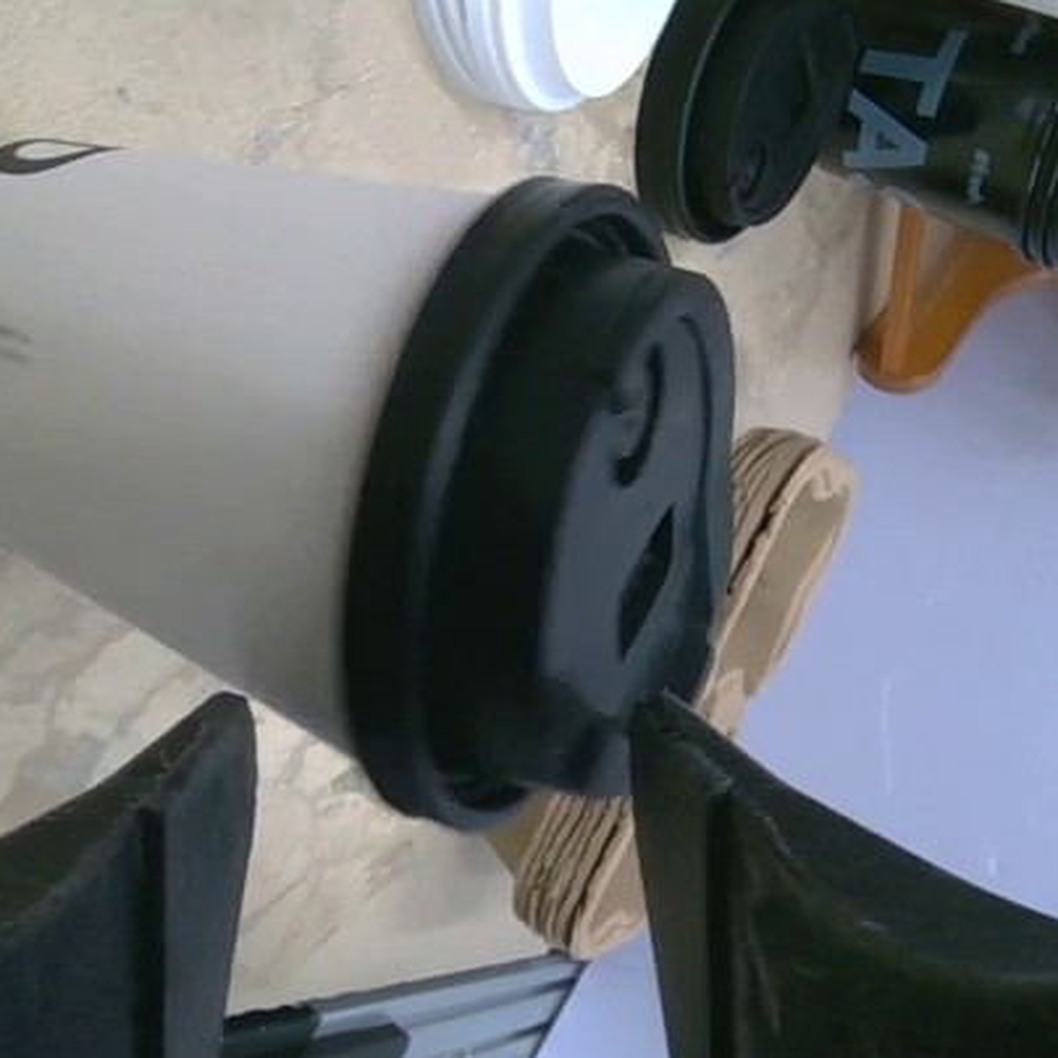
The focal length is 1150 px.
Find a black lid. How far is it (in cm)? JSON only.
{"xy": [544, 507], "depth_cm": 11.4}
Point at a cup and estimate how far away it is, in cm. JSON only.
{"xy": [329, 408], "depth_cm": 12.0}
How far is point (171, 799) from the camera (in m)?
0.108
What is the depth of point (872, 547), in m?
0.622
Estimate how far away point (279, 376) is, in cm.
12.4
